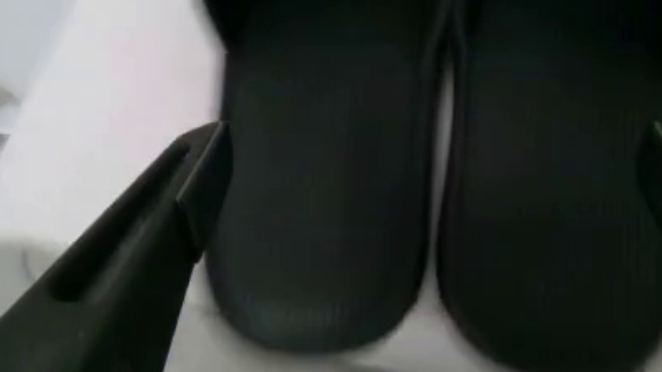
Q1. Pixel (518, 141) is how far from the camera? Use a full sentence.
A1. The distance between the camera and pixel (518, 141) comes out to 7.8 inches.

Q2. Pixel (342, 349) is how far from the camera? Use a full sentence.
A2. The distance between the camera and pixel (342, 349) comes out to 7.7 inches.

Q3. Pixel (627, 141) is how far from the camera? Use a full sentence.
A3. The distance between the camera and pixel (627, 141) comes out to 7.5 inches.

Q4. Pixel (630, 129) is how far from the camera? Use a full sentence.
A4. The distance between the camera and pixel (630, 129) comes out to 7.5 inches.

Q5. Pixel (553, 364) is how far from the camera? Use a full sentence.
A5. The distance between the camera and pixel (553, 364) comes out to 7.0 inches.

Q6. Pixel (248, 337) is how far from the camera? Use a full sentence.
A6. The distance between the camera and pixel (248, 337) comes out to 8.0 inches.

